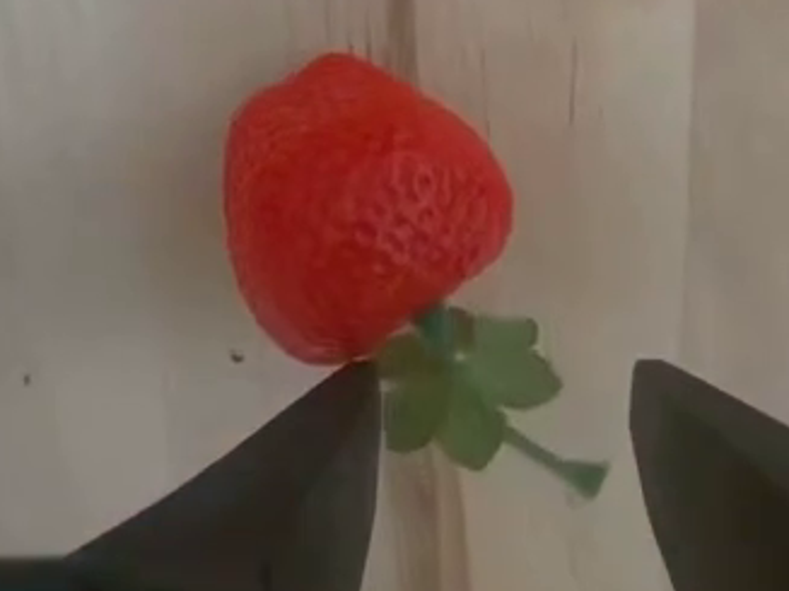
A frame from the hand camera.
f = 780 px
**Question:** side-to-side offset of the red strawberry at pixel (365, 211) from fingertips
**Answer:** Left by 2.0 centimeters

